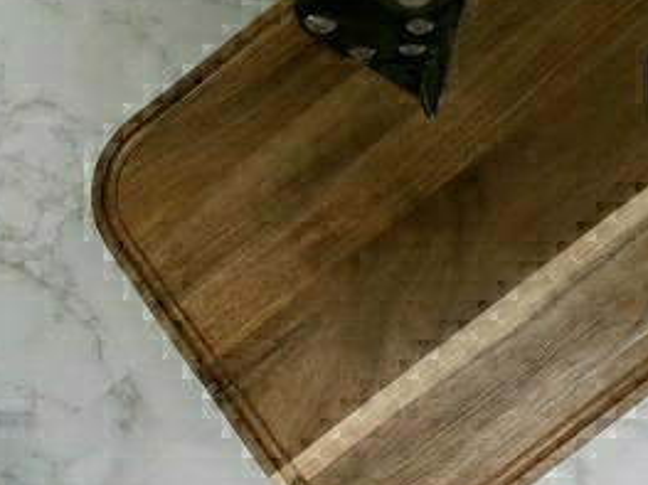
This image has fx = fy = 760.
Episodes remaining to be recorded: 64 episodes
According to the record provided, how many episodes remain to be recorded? 64 episodes
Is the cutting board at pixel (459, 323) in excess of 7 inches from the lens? yes
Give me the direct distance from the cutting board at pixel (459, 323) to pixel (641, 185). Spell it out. five inches
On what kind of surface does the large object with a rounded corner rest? It rests on a pale, marble-patterned surface with grey veins.
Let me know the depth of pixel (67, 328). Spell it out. nineteen inches
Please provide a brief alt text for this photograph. Grooved board viewed from above, beneath a dark pointed tool
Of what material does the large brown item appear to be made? Wood
